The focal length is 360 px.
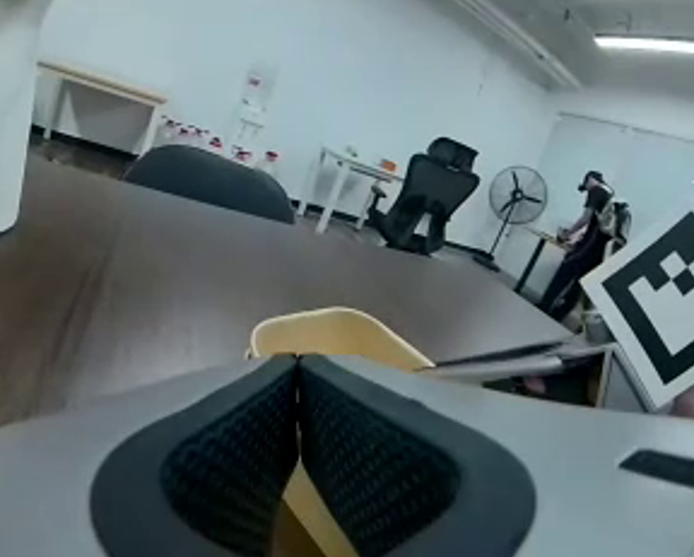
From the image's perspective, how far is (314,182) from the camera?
335.2cm

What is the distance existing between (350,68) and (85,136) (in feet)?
8.082

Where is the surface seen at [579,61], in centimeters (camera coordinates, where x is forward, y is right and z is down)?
(405.5, 331.9, -271.1)

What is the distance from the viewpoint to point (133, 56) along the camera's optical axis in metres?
2.164

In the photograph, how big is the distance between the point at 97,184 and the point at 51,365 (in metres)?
0.335

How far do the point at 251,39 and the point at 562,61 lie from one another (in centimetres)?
404.1

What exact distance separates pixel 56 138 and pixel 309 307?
3.138m

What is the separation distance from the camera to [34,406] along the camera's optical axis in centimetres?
16.0

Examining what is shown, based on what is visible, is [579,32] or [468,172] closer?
[468,172]

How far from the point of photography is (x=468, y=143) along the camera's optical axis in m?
4.013

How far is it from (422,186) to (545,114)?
3481 mm

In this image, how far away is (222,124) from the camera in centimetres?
273.6

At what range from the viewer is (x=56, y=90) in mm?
2030

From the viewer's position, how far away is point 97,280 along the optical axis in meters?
0.269

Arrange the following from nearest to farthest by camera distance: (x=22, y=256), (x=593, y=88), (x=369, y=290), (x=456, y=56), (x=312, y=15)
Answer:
1. (x=22, y=256)
2. (x=369, y=290)
3. (x=312, y=15)
4. (x=456, y=56)
5. (x=593, y=88)

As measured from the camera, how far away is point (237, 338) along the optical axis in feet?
0.994

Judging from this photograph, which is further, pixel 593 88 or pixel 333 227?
pixel 593 88

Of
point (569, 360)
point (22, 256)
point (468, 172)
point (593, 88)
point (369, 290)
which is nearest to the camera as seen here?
point (569, 360)

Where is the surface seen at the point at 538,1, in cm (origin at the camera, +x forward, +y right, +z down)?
(337.3, 247.7, -312.3)

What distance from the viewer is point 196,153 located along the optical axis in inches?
30.20

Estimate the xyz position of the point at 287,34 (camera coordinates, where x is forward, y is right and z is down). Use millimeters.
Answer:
(2601, -462, -2057)

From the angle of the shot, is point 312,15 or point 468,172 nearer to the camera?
point 468,172

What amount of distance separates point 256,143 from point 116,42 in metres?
1.464
